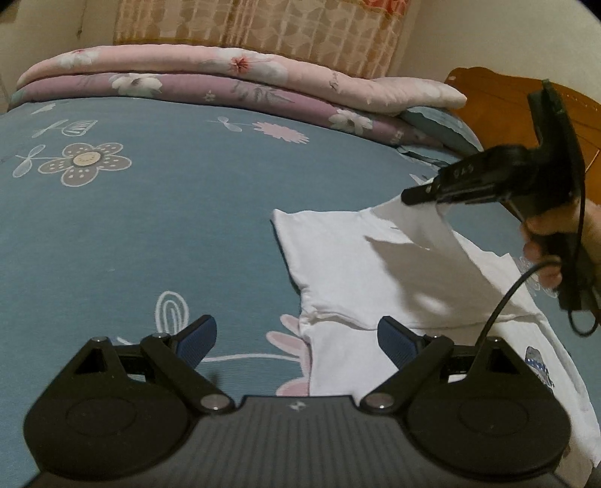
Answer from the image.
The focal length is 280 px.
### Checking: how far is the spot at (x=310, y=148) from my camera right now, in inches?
24.7

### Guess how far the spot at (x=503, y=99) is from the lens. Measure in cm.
92.3

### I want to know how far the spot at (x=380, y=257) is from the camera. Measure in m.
0.338

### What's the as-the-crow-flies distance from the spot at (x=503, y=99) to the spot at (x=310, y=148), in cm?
112.9

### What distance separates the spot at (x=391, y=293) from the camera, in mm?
288

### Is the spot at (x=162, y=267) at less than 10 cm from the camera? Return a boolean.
False

